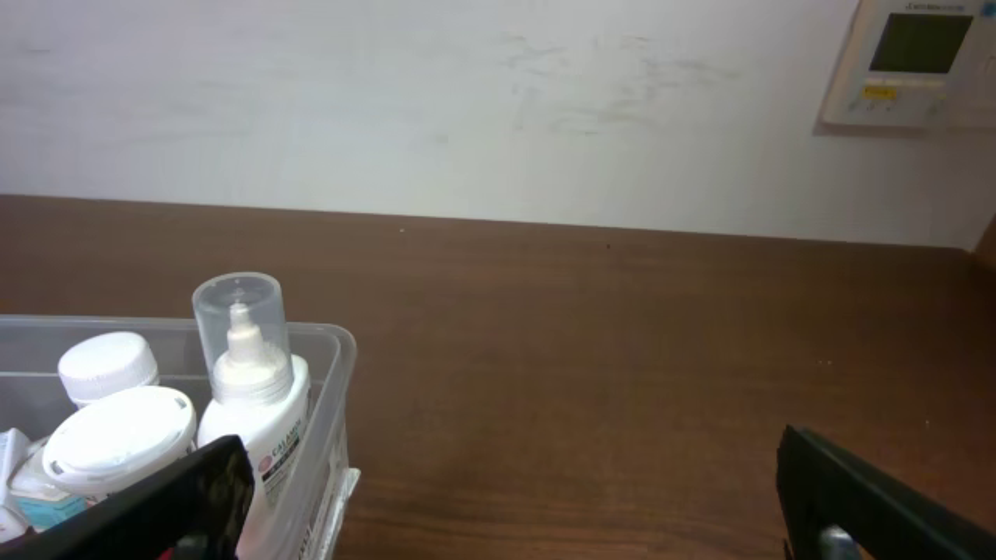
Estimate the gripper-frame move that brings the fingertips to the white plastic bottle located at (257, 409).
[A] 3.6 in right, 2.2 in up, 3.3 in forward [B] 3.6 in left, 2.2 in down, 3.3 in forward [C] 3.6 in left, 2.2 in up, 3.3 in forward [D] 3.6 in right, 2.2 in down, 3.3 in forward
B

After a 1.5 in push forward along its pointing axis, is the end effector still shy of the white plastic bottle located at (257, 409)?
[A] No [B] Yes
B

